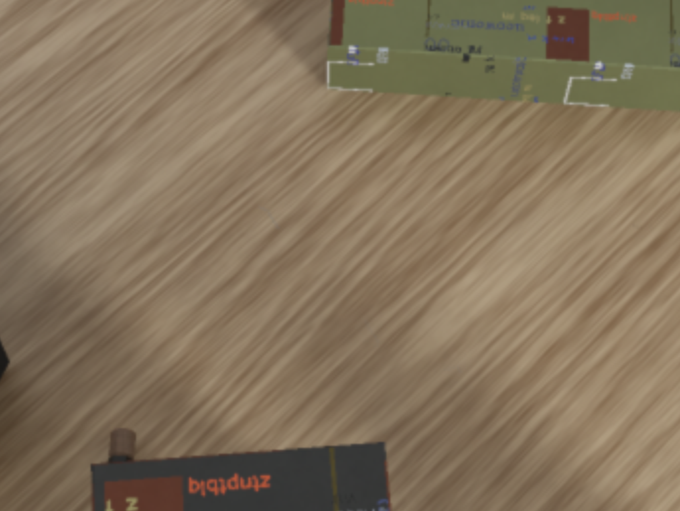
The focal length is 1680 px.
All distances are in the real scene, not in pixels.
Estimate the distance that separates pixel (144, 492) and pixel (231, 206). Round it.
24 cm
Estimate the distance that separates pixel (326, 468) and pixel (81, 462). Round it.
20 cm
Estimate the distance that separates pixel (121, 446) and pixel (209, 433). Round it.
4 cm
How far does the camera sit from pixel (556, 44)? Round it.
74 cm
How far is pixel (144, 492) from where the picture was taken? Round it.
52 cm
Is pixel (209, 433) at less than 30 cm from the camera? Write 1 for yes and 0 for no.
0
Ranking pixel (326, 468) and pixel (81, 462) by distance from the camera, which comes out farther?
Pixel (81, 462)
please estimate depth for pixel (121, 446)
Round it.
68 cm
